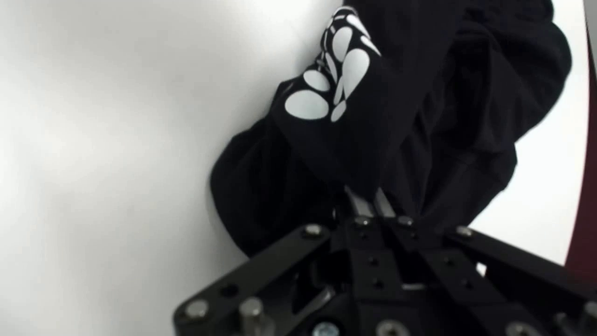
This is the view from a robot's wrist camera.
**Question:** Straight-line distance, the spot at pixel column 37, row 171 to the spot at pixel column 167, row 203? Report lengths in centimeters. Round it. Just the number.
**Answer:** 7

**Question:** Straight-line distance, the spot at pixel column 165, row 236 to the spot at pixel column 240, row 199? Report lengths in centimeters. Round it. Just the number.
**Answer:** 6

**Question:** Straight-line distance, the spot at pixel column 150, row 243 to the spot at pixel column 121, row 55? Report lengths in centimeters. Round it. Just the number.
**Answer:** 12

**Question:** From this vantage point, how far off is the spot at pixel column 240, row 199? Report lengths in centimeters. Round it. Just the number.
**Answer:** 23

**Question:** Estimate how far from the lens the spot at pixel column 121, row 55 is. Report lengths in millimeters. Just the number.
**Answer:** 210

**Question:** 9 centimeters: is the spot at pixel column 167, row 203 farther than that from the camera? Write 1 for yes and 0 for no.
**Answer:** 1

